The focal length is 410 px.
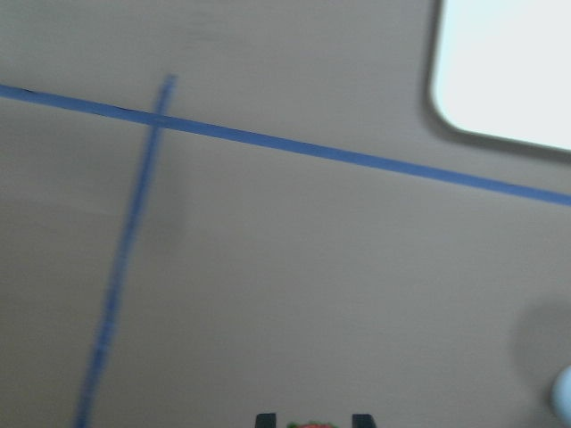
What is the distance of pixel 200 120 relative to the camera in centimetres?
33.9

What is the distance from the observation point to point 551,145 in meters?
0.362

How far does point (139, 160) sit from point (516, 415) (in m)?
0.376

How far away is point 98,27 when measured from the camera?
0.336m

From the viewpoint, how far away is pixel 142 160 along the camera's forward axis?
33.0 centimetres

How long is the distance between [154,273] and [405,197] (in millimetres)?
215

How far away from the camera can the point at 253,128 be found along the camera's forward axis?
34.3 centimetres

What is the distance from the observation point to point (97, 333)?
1.032 ft

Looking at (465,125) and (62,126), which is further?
(465,125)

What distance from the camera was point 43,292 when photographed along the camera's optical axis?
0.313 metres

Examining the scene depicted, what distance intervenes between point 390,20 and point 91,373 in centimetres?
38.0

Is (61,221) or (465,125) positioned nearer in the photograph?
(61,221)

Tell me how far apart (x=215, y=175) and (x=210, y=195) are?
0.017 m

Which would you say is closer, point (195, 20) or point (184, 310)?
point (184, 310)

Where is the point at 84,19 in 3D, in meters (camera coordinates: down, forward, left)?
(-0.160, 0.336, 0.164)

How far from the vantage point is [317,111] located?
351 mm

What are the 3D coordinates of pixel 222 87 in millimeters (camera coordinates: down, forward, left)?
(-106, 343, 52)

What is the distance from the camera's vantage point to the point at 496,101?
36.8cm

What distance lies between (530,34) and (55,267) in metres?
0.454

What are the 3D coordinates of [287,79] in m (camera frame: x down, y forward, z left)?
(-0.115, 0.350, -0.001)

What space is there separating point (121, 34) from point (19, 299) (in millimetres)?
223
